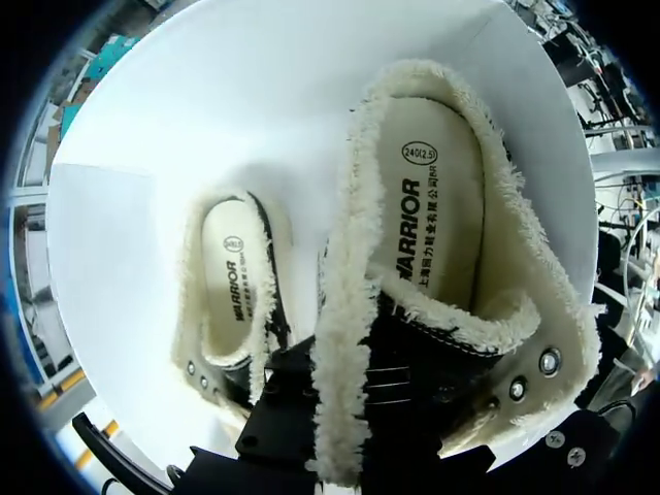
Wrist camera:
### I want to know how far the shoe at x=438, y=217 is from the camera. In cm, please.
Approximately 11.5 centimeters

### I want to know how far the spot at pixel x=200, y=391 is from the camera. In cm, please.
Approximately 10.3 centimeters

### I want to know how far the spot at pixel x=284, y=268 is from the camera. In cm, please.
Approximately 18.1 centimeters

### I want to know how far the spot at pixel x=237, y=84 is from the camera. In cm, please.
Approximately 15.5 centimeters

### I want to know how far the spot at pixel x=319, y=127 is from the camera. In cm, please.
Approximately 16.4 centimeters

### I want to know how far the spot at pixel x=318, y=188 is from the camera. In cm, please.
Approximately 17.3 centimeters

